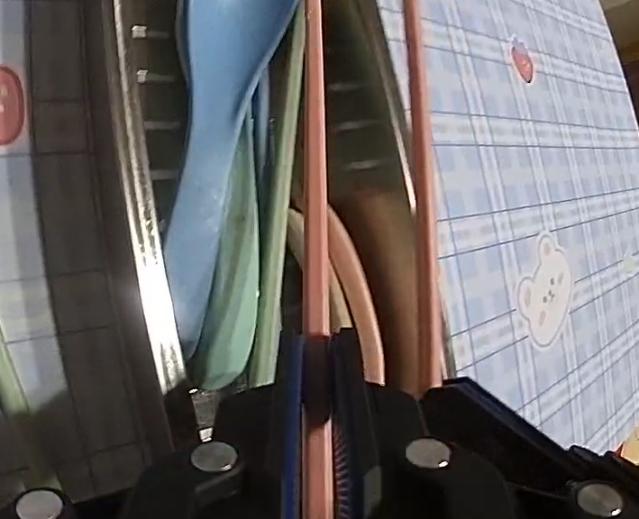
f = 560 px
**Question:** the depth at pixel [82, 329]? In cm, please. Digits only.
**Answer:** 14

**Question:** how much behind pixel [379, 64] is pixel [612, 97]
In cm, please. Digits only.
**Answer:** 23

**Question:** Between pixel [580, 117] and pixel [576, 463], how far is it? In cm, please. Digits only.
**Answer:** 30

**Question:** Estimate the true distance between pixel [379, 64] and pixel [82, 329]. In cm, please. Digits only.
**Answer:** 12

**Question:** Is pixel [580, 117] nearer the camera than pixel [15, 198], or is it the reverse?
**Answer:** pixel [15, 198]

